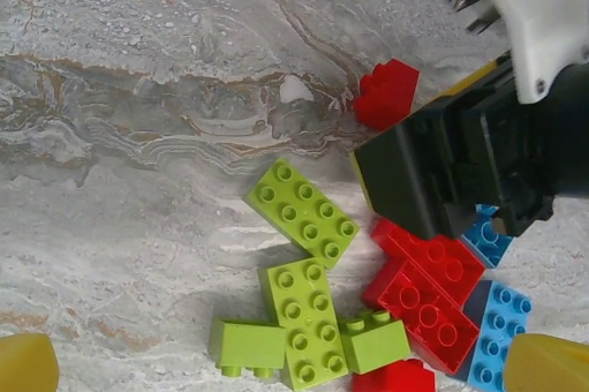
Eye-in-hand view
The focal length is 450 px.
- the red plastic brick at [399, 390] L/R of the jaws: right
- hand-cam up/down offset from the tool axis to the red plastic brick at [399, 390] (metres; use signs: + is up): -0.120
- the lime green brick at [286, 200] forward distance from tips along the tool axis (metres): 0.158
- sideways offset of the lime green brick at [286, 200] from fingertips (metres; positive means right): 0.004
- fingertips to the red plastic brick at [399, 390] along approach axis (metres): 0.095
